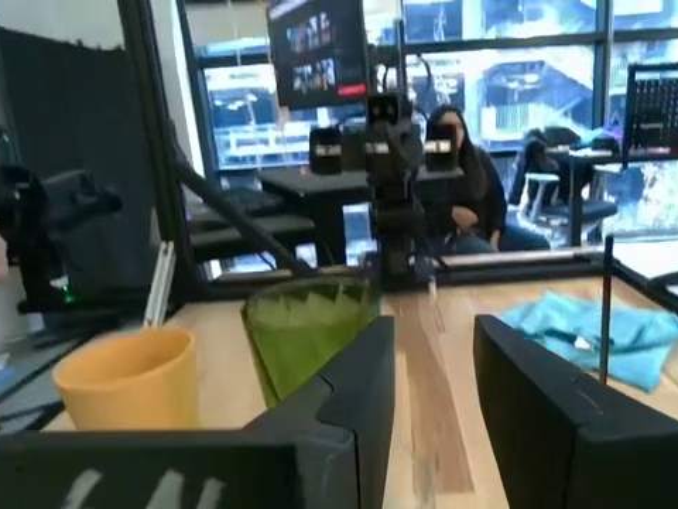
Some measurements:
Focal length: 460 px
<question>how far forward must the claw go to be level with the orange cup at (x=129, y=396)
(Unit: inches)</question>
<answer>About 5.4 in</answer>
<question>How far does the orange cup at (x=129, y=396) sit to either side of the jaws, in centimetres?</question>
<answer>Left: 17.6 cm</answer>
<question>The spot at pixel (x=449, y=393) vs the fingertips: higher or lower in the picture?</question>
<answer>Lower</answer>
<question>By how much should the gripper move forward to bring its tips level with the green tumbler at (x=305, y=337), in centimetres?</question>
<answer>About 13.5 cm</answer>
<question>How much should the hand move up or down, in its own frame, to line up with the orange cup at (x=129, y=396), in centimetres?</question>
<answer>Down: 12.6 cm</answer>
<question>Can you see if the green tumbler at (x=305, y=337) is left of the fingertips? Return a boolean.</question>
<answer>True</answer>
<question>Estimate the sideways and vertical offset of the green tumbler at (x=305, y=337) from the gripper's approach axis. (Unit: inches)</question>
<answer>Left: 2.5 in / down: 3.2 in</answer>
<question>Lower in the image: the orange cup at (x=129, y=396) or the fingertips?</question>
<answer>The orange cup at (x=129, y=396)</answer>
